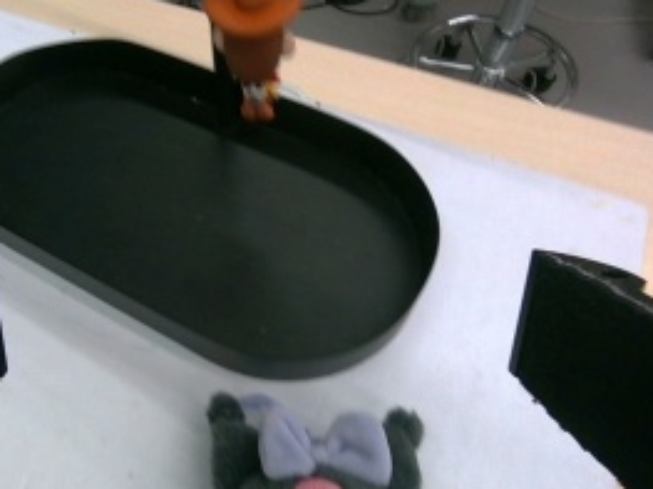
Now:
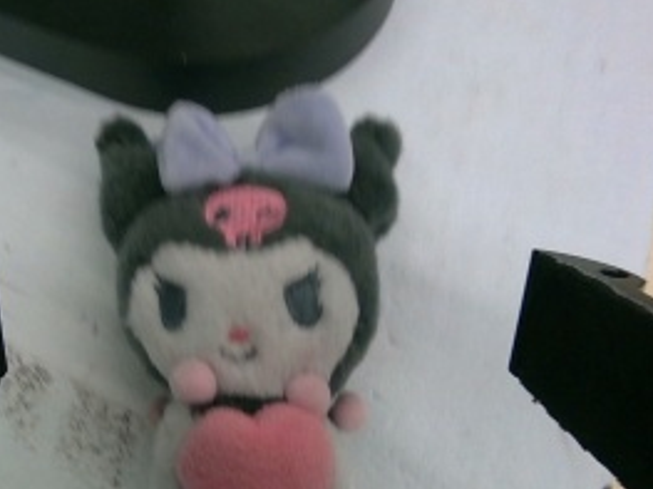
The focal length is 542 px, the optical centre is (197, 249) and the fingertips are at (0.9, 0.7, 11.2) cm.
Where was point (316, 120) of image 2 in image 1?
[366, 436]
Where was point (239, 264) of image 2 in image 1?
out of view
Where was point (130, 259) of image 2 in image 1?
out of view
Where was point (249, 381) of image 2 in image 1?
out of view
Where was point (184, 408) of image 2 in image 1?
out of view
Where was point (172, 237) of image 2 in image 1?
out of view
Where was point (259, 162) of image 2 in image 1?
[328, 460]
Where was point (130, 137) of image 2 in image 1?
[232, 413]
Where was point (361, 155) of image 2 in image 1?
[395, 445]
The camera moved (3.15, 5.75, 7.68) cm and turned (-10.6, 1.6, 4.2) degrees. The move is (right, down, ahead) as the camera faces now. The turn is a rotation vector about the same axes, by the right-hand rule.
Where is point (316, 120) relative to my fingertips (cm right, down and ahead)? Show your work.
Same point in image 1: (366, 436)
Lens distortion: small
Without the rotation = (366, 436) rotated by (10.6, -1.6, -4.2) degrees = (352, 317)
Disparity in y = 317 - 120 = 197 px
Pixels from centre = 317 - 249 = 68 px
Depth = (focal length * move down - pixels from centre * move ahead) / disparity = (542 * 5.75 - 68 * 7.68) / 197 = (3116.5 - 522.24) / 197 = 2594.26 / 197 = 13.2 cm
Right of the camera = (x - centre x) * depth / focal length = (316 - 197) * 13.2 / 542 = 2.9 cm
Down from the camera = (y - centre y) * depth / focal length = (120 - 249) * 13.2 / 542 = -3.1 cm
From the fingertips = (right, down, depth) - fingertips = (2.9, -3.1, 13.2) - (0.9, 0.7, 11.2) = (2.0, -3.8, 2.0) cm
Is that point where the fingertips would close? no
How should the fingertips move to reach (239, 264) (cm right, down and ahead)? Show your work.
Same point in image 1: out of view, so can't triangulate
Depth ≈ 11.8 cm
Right of the camera = (x - centre x) * depth / focal length = (239 - 197) * 11.8 / 542 = 0.9 cm
Down from the camera = (y - centre y) * depth / focal length = (264 - 249) * 11.8 / 542 = 0.3 cm
From the fingertips = (right, down, depth) - fingertips = (0.9, 0.3, 11.8) - (0.9, 0.7, 11.2) = (0.0, -0.4, 0.6) cm
Is that point where the fingertips would close? maybe
